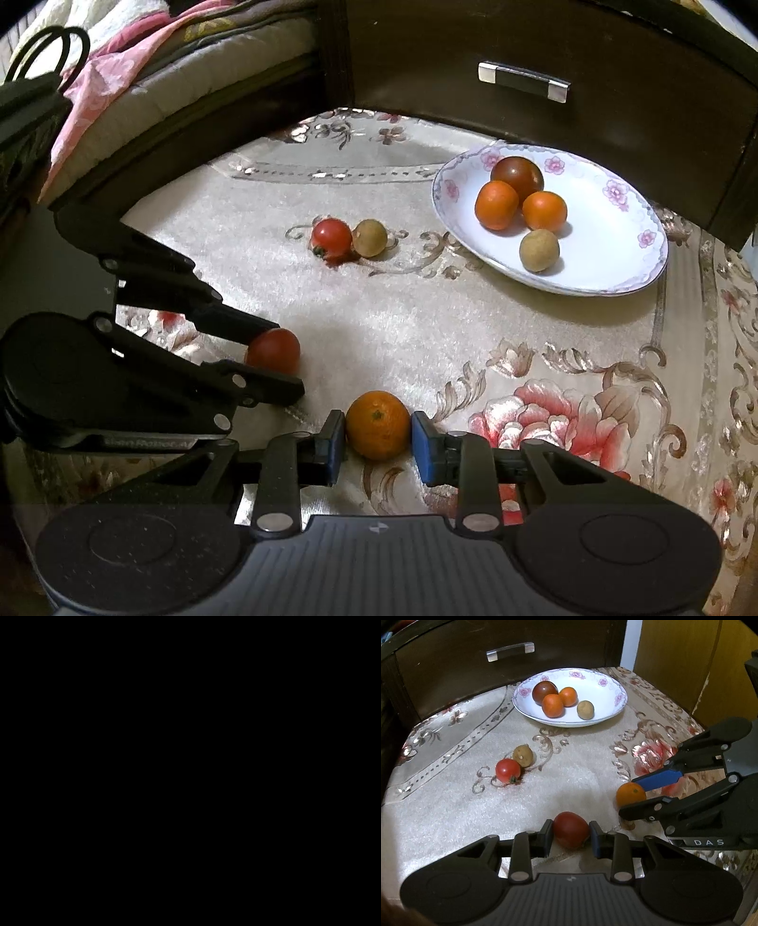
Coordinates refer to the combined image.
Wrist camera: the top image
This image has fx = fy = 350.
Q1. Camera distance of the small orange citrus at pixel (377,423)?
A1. Approximately 0.132 m

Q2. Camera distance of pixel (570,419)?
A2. Approximately 0.161 m

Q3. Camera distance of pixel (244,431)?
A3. Approximately 0.176 m

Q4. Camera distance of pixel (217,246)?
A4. Approximately 0.263 m

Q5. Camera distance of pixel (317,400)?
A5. Approximately 0.184 m

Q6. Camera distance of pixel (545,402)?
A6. Approximately 0.169 m

